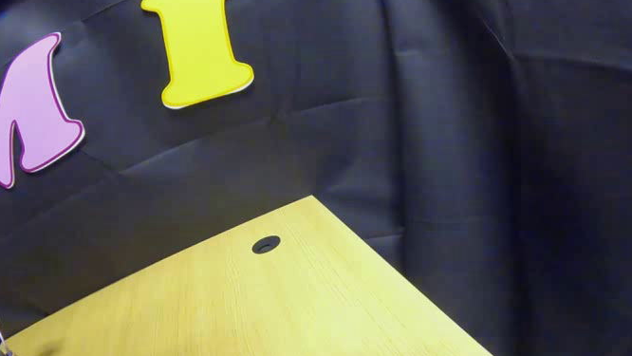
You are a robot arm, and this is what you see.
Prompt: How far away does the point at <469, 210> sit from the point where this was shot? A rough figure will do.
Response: 53cm.

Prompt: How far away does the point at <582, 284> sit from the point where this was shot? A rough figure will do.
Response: 32cm.

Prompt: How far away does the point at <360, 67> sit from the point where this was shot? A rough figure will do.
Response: 59cm.

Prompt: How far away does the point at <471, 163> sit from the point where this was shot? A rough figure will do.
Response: 50cm.

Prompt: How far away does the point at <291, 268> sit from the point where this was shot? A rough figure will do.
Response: 43cm.

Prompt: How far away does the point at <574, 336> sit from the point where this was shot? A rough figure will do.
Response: 32cm.

